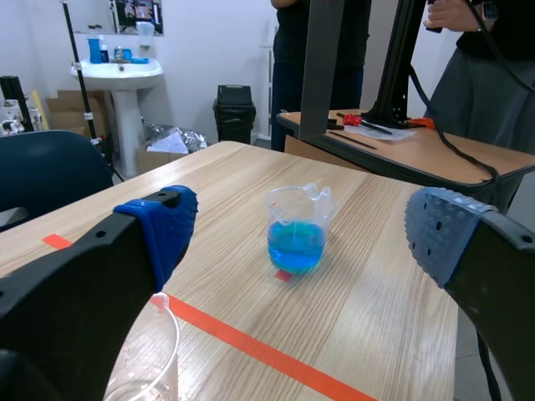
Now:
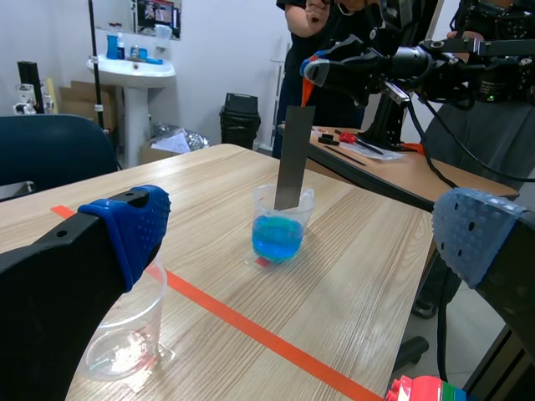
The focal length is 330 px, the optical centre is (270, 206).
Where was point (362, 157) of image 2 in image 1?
[370, 140]
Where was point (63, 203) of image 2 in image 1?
[56, 231]
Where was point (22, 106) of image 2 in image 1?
[8, 123]
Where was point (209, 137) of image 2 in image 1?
[205, 133]
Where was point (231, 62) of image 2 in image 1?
[218, 53]
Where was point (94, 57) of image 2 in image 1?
[77, 63]
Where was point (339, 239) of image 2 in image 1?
[363, 237]
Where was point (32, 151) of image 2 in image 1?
[17, 175]
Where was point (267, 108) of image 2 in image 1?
[260, 96]
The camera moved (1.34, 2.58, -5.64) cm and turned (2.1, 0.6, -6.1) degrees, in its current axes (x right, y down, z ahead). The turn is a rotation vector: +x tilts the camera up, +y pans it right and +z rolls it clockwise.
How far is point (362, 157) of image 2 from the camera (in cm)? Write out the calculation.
Match in image 1: (370, 140)
Lens distortion: small
Corrected for the turn = (370, 140) rotated by (-2.1, -0.6, 6.1) degrees = (371, 163)
Parallax in x = 371 - 362 = 9 px, too small to triangulate
Depth: about 98.0 cm
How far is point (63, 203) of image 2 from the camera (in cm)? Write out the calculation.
Match in image 1: (56, 231)
Lens distortion: small
Corrected for the turn = (56, 231) rotated by (-2.1, -0.6, 6.1) degrees = (48, 220)
Parallax in y = 220 - 203 = 17 px
Pixels from centre = 220 - 206 = 14 px
Depth = (focal length * move down - pixels from centre * move ahead) / parallax = (330 * 2.58 - 14 * (-5.64)) / 17 = (851.4 - (-78.96)) / 17 = 930.36 / 17 = 54.7 cm
